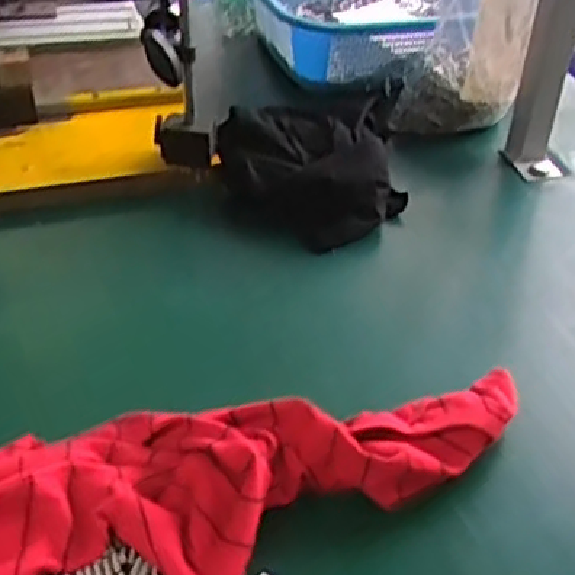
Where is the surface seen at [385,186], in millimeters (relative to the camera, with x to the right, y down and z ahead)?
(83, -85, 742)

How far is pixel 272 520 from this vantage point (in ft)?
1.671

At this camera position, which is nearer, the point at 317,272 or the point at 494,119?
the point at 317,272

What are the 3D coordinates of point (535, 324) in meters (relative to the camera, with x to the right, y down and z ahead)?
(0.191, 0.028, 0.668)

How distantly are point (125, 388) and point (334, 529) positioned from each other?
0.872ft

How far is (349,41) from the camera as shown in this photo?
34.34 inches

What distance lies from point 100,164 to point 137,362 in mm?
176

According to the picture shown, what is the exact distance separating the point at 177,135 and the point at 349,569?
43.0 cm

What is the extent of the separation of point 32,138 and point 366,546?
486 mm

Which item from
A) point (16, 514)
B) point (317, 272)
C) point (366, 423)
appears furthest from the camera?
point (317, 272)

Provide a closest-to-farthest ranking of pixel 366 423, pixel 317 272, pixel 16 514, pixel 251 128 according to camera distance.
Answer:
1. pixel 16 514
2. pixel 366 423
3. pixel 317 272
4. pixel 251 128

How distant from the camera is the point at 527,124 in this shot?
0.798 metres

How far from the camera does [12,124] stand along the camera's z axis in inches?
31.45

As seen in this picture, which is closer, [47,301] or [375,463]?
[375,463]

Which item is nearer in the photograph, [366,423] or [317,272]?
[366,423]

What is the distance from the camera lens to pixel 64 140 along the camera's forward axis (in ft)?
2.608

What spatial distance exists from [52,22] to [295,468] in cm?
65.8

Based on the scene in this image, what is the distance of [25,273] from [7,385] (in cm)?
9.3

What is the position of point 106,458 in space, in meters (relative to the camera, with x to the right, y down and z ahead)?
(-0.106, 0.100, 0.520)

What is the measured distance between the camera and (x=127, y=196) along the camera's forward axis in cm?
76.2

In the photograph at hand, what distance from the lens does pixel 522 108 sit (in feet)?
2.629

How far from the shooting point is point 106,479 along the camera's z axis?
500 millimetres

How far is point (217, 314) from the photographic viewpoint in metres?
0.713
